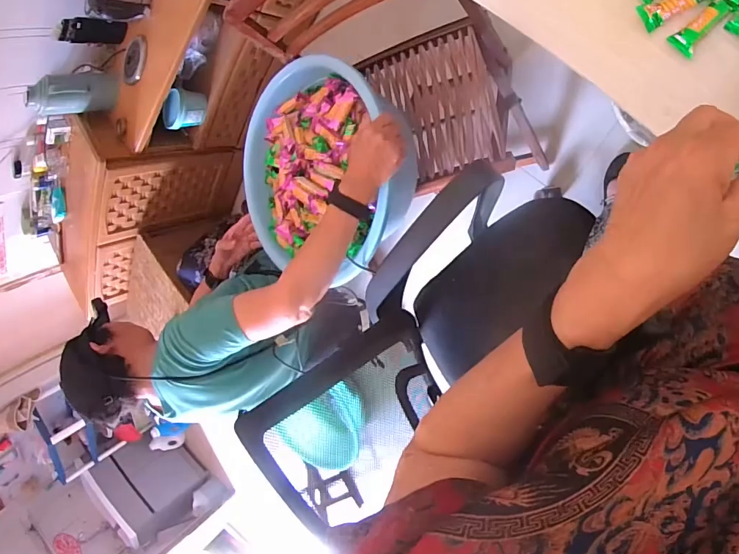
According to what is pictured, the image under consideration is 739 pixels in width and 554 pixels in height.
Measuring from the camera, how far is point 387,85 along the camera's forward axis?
917 mm

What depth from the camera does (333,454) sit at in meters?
1.81

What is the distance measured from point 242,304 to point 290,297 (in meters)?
0.09

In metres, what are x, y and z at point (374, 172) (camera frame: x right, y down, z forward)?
(0.004, -0.163, 0.705)

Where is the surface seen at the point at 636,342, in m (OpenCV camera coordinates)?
(0.181, 0.048, 0.267)

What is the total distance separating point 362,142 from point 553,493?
0.63m

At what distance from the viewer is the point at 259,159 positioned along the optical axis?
3.174ft

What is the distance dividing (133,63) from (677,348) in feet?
5.08

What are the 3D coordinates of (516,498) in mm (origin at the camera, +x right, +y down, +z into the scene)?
(52, 89, 157)

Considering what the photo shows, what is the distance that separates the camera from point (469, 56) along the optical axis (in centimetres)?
81.2

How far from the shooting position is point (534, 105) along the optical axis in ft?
3.59

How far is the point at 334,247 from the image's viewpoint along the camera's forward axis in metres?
0.73

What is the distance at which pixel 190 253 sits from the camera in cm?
129.9

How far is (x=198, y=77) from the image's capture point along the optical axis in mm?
1401

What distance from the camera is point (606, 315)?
0.20 m
